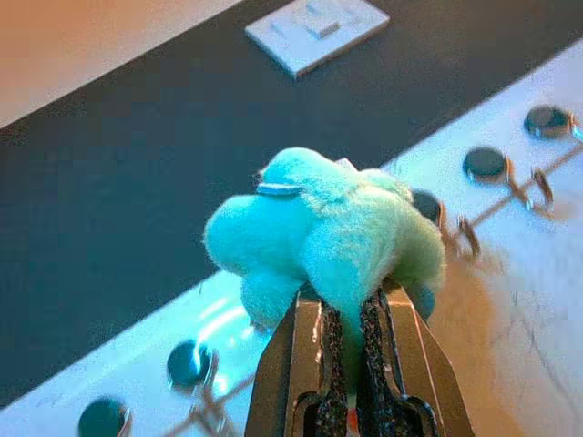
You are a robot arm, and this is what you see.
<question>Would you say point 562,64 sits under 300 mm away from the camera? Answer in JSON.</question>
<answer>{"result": true}</answer>
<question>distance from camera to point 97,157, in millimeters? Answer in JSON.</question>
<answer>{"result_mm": 277}</answer>
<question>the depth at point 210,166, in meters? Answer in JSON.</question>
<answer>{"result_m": 0.248}</answer>
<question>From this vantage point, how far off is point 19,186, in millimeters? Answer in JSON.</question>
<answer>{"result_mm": 277}</answer>
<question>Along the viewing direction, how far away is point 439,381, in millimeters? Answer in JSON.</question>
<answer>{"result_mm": 67}</answer>
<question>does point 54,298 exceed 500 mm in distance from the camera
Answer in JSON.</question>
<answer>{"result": false}</answer>
